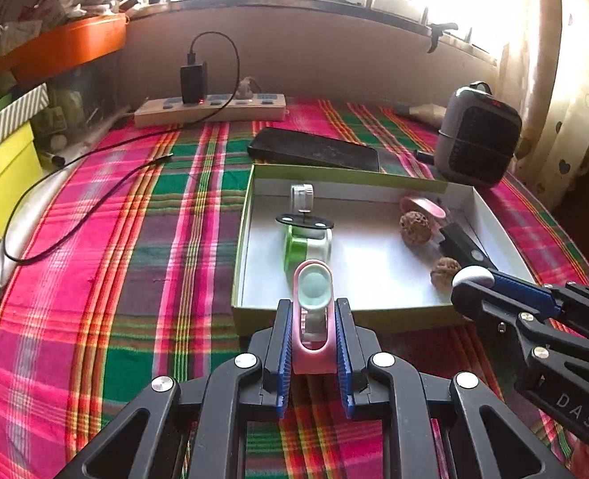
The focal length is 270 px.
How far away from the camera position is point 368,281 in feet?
0.673

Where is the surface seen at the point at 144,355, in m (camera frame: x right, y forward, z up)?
(-0.099, 0.149, -0.075)

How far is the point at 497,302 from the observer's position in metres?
0.109

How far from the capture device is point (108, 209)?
0.782 feet

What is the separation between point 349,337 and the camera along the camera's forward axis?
92 millimetres

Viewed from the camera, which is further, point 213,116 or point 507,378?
point 213,116

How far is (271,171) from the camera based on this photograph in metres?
0.247

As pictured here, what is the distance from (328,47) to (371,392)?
0.595m

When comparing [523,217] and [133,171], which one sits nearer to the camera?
[133,171]

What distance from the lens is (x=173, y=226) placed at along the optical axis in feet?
0.756

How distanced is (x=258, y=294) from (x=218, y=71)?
49.7 centimetres

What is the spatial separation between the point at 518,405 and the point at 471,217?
20.7 cm

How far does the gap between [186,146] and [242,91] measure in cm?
15.2

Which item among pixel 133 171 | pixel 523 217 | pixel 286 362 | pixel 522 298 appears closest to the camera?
pixel 286 362

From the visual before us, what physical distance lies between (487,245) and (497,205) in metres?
0.129

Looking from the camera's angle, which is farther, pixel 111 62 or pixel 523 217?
pixel 111 62

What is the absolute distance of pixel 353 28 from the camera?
438 millimetres

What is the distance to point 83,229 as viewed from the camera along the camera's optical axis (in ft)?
0.710

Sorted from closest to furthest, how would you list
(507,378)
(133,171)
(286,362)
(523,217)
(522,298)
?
(286,362) → (522,298) → (507,378) → (133,171) → (523,217)

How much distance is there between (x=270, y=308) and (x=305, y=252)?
58 millimetres

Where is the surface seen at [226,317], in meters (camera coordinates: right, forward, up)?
(-0.046, 0.176, -0.052)

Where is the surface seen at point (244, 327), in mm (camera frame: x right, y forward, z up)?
(-30, 156, -52)

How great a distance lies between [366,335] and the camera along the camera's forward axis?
3.69 inches
